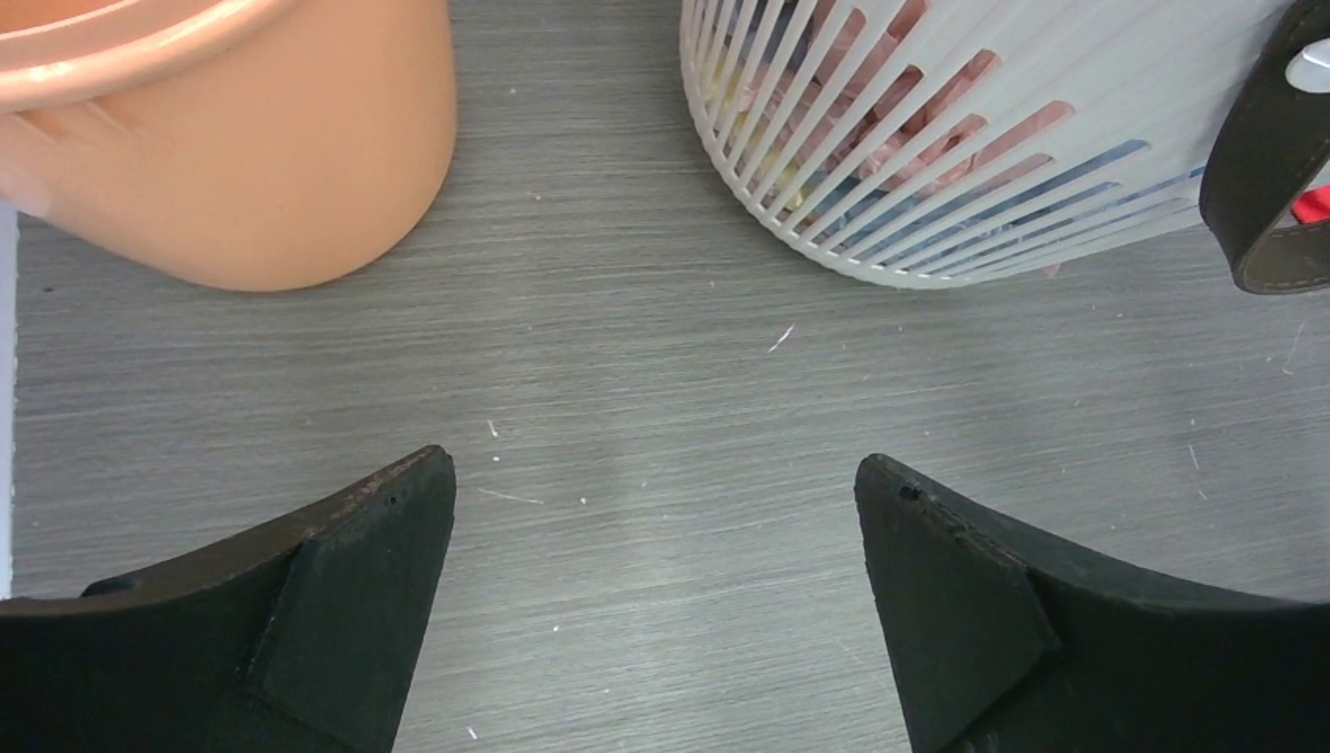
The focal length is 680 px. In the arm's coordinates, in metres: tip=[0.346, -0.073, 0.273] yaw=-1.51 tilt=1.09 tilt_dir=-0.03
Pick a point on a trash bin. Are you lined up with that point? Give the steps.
Trash bin: pixel (957, 141)
Spot straight below the gripper: (584, 500)
Gap right in the picture ≈ 0.120 m
Gap up in the picture ≈ 0.123 m
Picture right, in the arm's axes = (cos(yaw), sin(yaw)) = (cos(-1.51), sin(-1.51)) = (0.061, -0.998)
Picture up, in the arm's axes = (-sin(yaw), cos(yaw)) = (0.998, 0.061)
Move = gap right × picture right + gap up × picture up = 0.120 × (0.061, -0.998) + 0.123 × (0.998, 0.061) = (0.130, -0.112) m
Goal = tip + move = (0.346, -0.073) + (0.130, -0.112) = (0.476, -0.185) m
Distance to move = √(0.130² + (-0.112)²) = 0.172 m
Lined up (within 0.02 m)? 0.172 ≥ 0.02, so no
